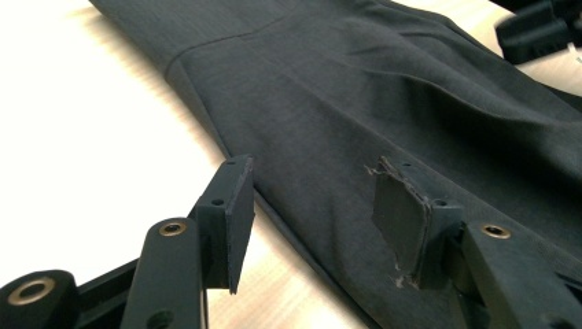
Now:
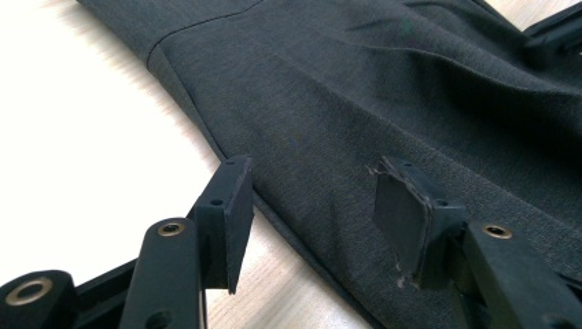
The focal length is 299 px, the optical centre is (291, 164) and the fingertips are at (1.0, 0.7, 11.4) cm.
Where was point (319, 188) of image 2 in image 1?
[319, 194]
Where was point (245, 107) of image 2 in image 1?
[255, 119]
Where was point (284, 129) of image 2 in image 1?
[290, 140]
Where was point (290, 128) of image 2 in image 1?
[295, 139]
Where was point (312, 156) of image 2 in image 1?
[314, 166]
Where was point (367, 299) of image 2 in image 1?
[361, 296]
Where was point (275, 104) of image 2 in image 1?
[282, 118]
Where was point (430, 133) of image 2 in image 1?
[420, 150]
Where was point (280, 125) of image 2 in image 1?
[287, 136]
